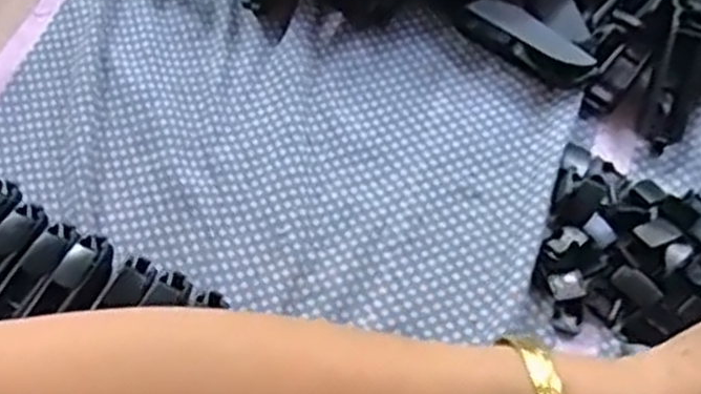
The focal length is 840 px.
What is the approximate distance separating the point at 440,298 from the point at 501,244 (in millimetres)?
40

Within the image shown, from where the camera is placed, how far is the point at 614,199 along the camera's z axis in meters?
0.401

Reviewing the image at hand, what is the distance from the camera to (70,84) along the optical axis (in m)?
0.399

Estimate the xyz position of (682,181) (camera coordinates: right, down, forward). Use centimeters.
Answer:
(15.4, -0.7, 42.1)

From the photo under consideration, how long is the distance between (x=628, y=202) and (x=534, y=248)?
0.174 ft

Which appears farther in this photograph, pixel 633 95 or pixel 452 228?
pixel 633 95

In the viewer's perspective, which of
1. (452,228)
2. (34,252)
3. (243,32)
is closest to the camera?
(34,252)

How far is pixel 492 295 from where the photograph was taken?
1.221 feet

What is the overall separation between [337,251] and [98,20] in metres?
0.174

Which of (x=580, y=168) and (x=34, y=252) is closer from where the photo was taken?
(x=34, y=252)

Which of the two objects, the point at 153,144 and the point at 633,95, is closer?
the point at 153,144

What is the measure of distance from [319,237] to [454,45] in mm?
134

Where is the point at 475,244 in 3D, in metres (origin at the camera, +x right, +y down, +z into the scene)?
(0.055, 0.021, 0.387)

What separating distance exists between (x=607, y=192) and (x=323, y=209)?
12.9 centimetres

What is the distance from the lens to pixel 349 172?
40.2 centimetres

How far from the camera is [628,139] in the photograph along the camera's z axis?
43.0 centimetres

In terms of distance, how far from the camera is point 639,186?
41.4cm

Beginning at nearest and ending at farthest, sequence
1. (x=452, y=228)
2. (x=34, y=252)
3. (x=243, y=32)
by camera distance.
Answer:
1. (x=34, y=252)
2. (x=452, y=228)
3. (x=243, y=32)

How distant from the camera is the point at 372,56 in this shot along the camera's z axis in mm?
435

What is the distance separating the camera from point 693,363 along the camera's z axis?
0.870 feet

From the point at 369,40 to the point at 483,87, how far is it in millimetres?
62

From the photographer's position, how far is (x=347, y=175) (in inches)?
15.80

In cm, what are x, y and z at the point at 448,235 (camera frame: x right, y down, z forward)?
(4.3, 1.8, 38.9)
